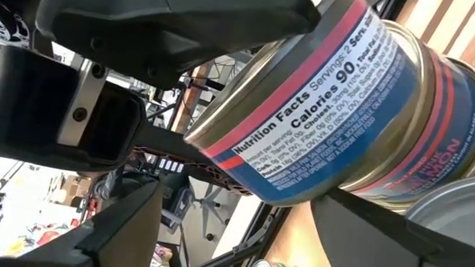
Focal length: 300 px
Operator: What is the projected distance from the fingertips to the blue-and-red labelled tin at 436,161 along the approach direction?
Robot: about 0.009 meters
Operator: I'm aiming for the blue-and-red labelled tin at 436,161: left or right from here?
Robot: right
